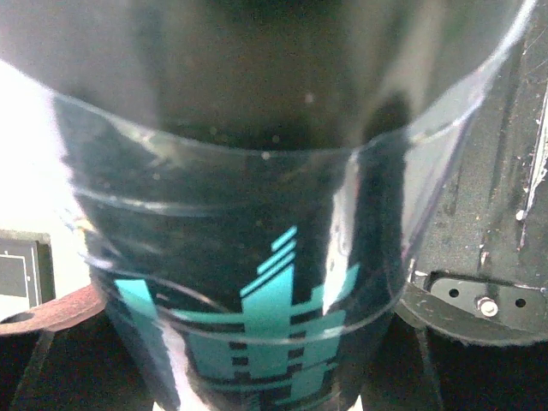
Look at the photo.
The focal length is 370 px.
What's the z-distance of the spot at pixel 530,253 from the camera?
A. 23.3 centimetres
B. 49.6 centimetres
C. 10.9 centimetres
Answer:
A. 23.3 centimetres
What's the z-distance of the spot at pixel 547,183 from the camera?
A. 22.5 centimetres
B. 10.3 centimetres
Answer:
A. 22.5 centimetres
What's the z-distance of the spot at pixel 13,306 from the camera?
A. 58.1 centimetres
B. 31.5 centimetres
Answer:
B. 31.5 centimetres
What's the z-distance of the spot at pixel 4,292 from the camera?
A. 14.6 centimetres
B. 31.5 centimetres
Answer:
B. 31.5 centimetres
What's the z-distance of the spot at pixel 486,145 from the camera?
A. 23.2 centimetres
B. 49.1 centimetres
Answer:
A. 23.2 centimetres
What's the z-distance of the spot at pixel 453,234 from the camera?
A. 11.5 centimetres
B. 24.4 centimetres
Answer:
B. 24.4 centimetres
